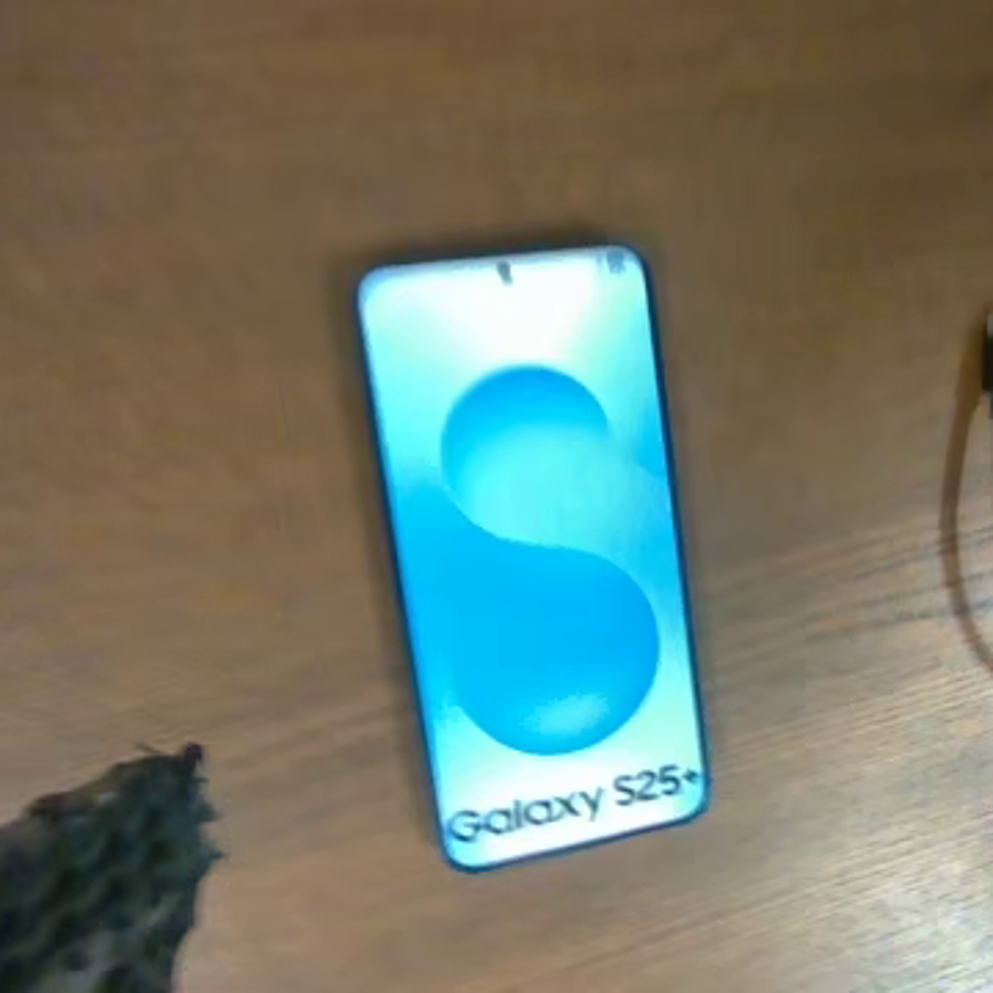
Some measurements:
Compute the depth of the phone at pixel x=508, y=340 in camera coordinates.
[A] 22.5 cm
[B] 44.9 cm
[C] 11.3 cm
[A] 22.5 cm

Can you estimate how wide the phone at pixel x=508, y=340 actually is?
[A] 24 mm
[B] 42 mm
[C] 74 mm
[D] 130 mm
[C] 74 mm

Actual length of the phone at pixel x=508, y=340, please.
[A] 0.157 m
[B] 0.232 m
[A] 0.157 m

